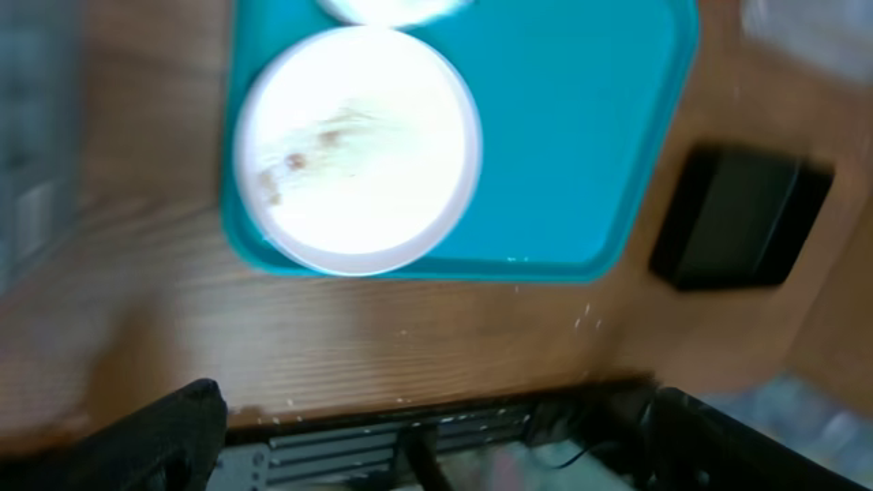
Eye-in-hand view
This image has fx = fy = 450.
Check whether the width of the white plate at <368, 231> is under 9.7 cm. No.
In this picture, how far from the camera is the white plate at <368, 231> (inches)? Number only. 14.5
